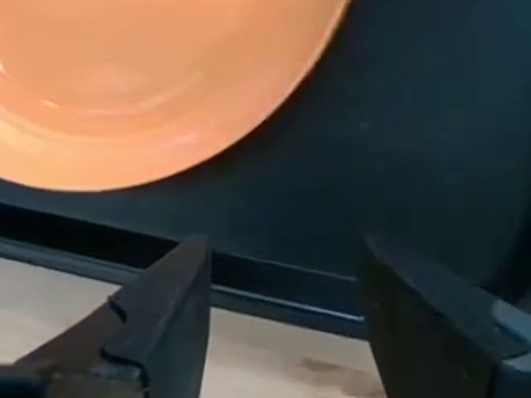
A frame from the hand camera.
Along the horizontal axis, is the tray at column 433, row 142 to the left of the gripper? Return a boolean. false
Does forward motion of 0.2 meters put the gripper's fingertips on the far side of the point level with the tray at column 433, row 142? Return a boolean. true
